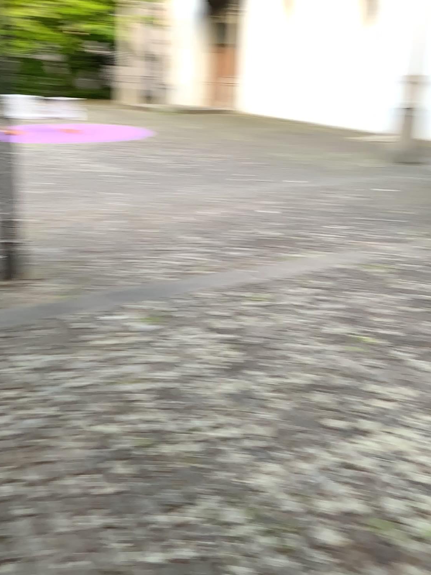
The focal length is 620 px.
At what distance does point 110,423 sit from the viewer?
2.75 meters

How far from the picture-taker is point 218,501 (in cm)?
225

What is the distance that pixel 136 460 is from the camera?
2479mm

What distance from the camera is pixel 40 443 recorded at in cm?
258

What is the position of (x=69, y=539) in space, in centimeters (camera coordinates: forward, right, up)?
(205, -48, -82)

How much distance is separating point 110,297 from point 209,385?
4.66 ft

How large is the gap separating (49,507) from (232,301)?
2.26 m

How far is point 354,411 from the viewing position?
287cm

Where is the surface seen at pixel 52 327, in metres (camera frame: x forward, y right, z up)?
(3.78, -0.99, -0.24)

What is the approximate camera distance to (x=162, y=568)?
76.2 inches

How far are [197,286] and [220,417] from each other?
71.2 inches

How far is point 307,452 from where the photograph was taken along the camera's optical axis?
2.55 meters

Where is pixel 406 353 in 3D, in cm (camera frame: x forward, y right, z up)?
(348, 107, -37)

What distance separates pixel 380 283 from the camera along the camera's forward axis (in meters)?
4.59

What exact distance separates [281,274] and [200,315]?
3.35 ft

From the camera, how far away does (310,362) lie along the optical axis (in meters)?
3.37
